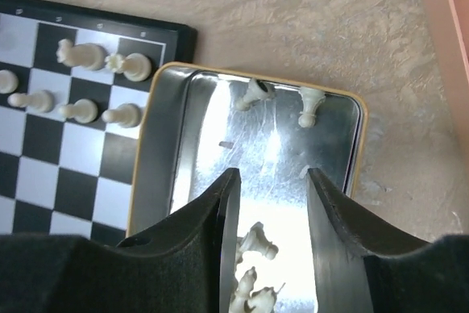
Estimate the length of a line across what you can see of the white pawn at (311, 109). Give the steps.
Real size ≈ 2.4 cm
Edge pixels: (311, 126), (312, 88)
Apparent size = √((312 − 311)² + (126 − 88)²) = 38 px
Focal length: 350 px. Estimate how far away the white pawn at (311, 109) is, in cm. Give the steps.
Depth = focal length × real size / apparent size = 350 × 2.4 / 38 = 22.1 cm
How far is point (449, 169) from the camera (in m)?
0.213
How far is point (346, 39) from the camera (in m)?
0.218
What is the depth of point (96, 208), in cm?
23.9
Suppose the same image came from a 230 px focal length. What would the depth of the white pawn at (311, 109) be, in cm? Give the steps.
Depth = focal length × real size / apparent size = 230 × 2.4 / 38 = 14.5 cm
